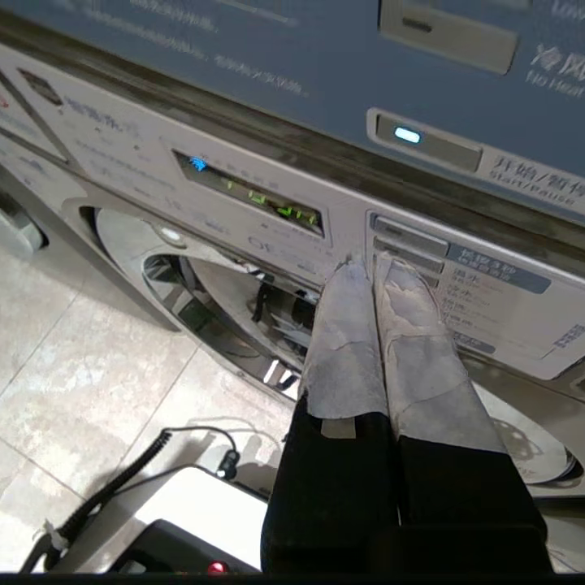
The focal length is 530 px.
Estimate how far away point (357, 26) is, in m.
0.115
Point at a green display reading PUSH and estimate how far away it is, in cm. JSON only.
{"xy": [207, 175], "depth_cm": 22.7}
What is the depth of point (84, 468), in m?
1.208
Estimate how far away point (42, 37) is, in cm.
18.8
